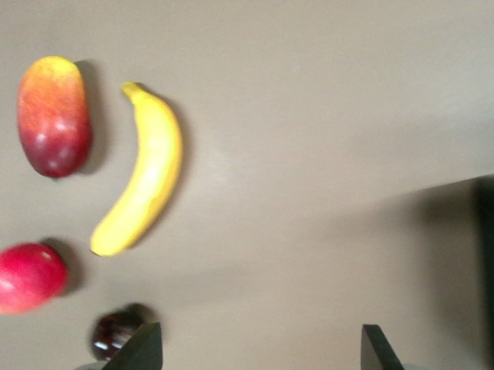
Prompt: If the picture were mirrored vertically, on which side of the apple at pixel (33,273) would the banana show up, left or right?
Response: right

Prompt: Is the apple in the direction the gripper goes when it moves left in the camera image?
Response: yes

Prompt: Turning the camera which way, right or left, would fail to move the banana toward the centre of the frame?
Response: right

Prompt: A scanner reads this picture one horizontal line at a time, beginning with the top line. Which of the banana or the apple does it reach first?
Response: the banana

